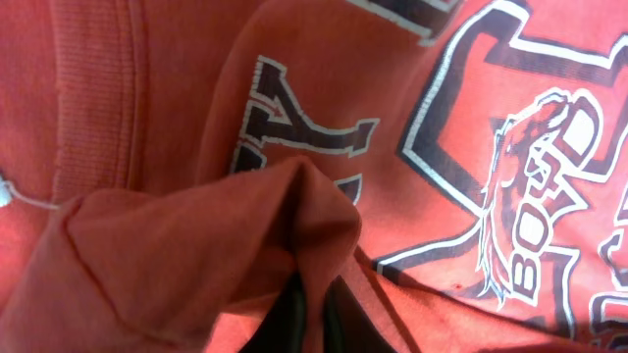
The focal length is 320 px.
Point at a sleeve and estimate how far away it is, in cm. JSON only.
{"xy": [147, 261], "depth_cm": 8.6}
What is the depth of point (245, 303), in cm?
9.9
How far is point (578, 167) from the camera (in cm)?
13.4
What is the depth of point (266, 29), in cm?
8.2
